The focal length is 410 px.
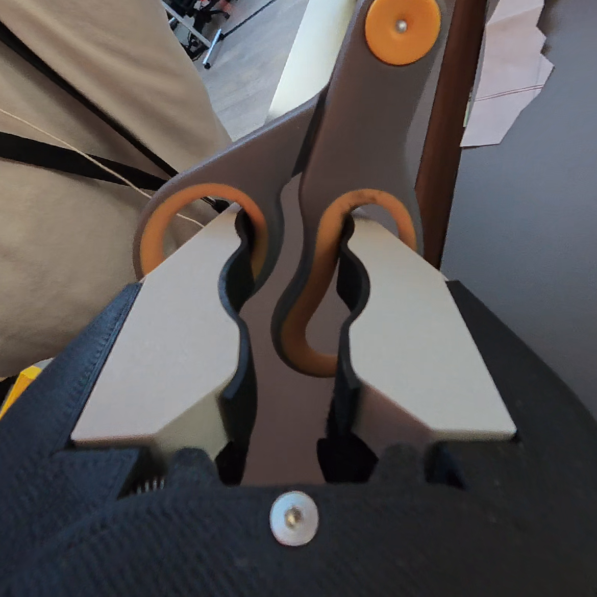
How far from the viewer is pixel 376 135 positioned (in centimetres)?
9.9

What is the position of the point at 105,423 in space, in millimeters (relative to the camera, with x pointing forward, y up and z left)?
(70, -19, 30)

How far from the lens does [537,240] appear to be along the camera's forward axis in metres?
0.142

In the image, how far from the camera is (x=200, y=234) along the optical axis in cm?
11.0

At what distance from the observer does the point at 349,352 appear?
0.260ft

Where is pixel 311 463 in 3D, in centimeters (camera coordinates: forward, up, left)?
(18.3, -6.5, -0.6)

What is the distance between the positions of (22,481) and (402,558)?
0.052m

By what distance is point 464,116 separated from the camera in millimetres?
179

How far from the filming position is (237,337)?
8.2 cm

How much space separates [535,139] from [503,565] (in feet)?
0.502

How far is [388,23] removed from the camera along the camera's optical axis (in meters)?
0.085

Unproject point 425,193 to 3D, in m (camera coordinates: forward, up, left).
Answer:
(0.182, 0.049, -0.059)

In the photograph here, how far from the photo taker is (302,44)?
0.316 meters

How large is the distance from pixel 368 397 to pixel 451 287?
3.5cm

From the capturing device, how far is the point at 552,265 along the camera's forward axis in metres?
0.136
